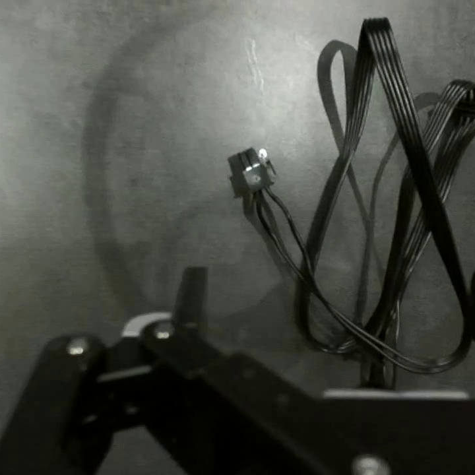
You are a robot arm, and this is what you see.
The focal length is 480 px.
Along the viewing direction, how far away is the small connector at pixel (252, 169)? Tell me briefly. Close to 24.2 cm.
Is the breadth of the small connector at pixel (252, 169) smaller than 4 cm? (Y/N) Y
